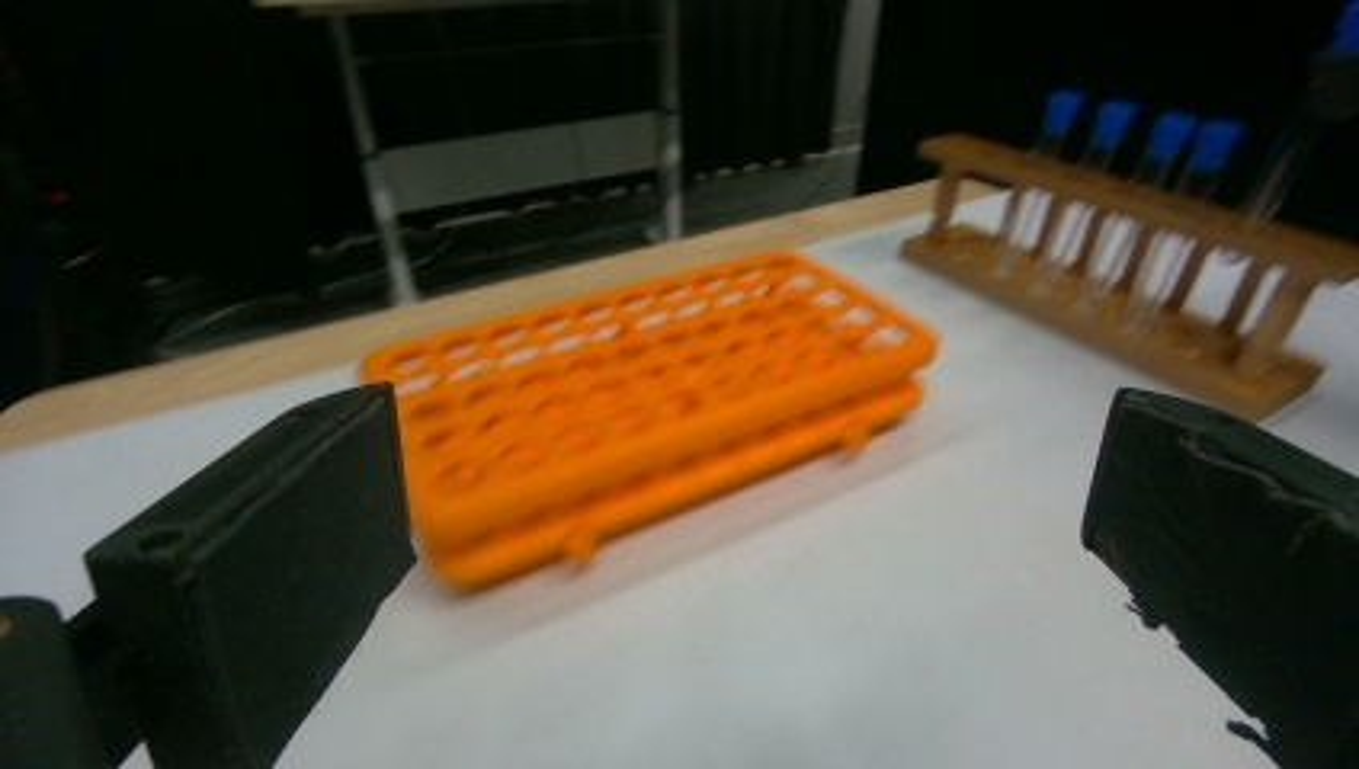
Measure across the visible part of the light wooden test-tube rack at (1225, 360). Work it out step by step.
Actual span ≈ 8.7 cm
Opposite edges: (1098, 346), (1145, 190)
Span in pixels = √((1145 - 1098)² + (346 - 190)²) = 163 px
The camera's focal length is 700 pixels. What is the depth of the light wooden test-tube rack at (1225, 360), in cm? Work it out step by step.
Distance from the camera = focal length × actual span / span in pixels = 700 × 8.7 / 163 = 37.4 cm
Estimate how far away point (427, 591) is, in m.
0.27
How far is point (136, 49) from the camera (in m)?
1.40
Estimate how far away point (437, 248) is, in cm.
201.8
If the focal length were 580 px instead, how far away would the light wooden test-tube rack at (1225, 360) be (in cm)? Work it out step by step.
Distance from the camera = focal length × actual span / span in pixels = 580 × 8.7 / 163 = 31.0 cm
